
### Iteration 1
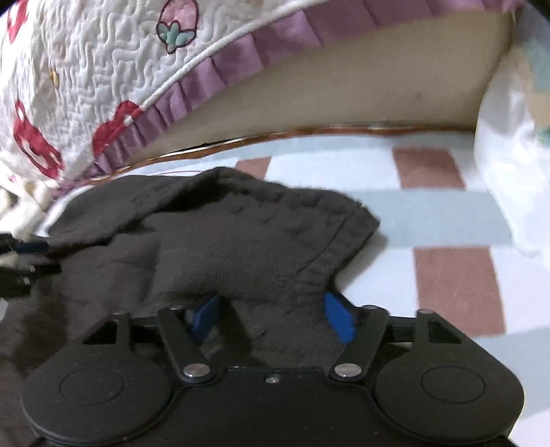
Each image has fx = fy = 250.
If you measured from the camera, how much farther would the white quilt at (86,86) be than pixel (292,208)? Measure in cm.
9.5 cm
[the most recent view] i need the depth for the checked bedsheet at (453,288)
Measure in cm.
14.4 cm
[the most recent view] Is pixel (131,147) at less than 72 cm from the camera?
Yes

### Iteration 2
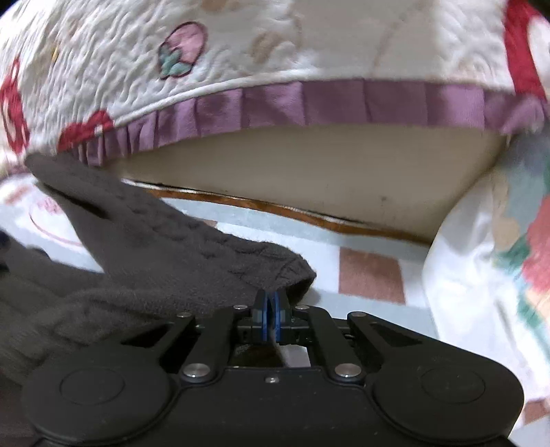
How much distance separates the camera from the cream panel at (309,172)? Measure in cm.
27.2 cm

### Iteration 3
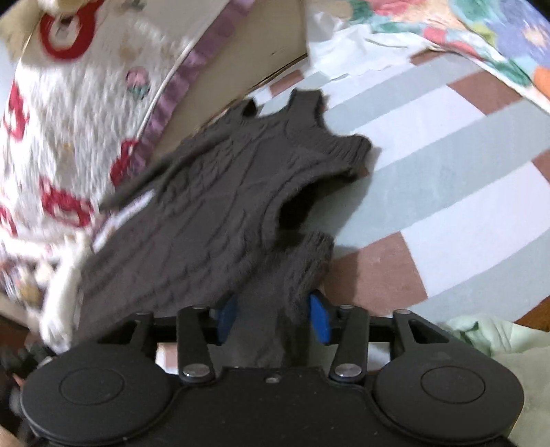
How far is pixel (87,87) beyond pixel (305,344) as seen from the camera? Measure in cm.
24.5 cm
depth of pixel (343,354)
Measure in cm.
6.6 cm
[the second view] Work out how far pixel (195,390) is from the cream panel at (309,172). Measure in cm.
25.4 cm
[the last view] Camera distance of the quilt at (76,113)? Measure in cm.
43.9 cm

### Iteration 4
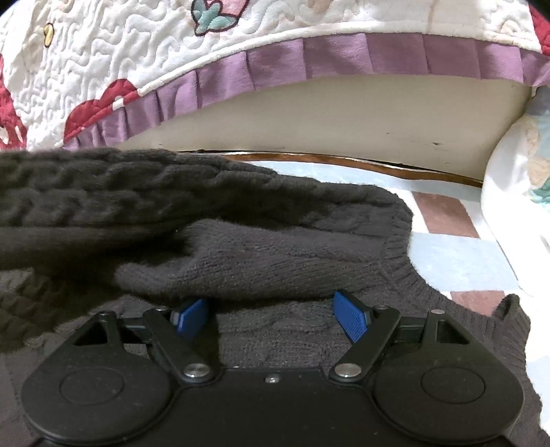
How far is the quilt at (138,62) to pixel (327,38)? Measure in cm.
21.3 cm

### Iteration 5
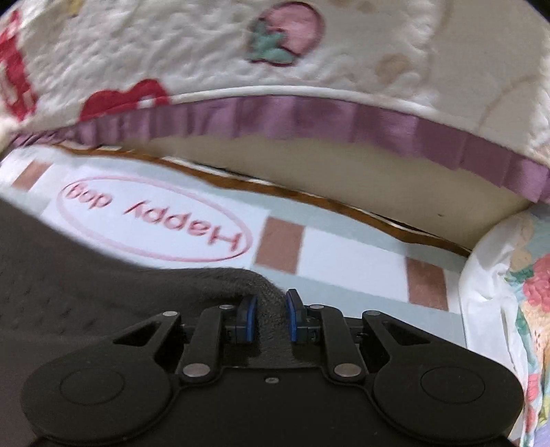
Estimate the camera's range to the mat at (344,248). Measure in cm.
26.5 cm
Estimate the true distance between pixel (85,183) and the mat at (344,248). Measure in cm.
33.3 cm
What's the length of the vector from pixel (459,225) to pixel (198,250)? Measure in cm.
31.0 cm

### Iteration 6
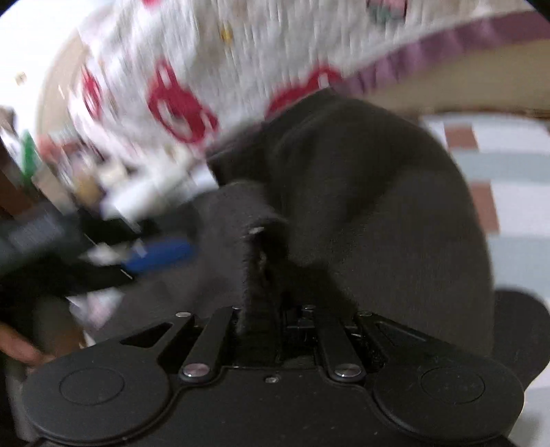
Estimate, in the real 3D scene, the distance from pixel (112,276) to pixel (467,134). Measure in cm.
45.6 cm
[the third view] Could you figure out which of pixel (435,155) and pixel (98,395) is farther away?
Pixel (435,155)
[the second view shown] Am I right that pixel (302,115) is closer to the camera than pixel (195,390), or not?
No
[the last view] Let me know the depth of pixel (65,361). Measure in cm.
4.9 cm
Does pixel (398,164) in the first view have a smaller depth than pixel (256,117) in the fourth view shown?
Yes
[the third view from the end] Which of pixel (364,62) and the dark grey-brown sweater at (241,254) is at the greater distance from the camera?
Pixel (364,62)
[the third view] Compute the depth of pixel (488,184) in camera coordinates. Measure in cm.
14.0 cm
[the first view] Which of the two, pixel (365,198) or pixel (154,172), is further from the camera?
Pixel (154,172)
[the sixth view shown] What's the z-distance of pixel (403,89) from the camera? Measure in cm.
30.8 cm
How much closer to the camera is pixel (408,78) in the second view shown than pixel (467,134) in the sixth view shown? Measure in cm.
8.1 cm
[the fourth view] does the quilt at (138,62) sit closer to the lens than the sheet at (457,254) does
No
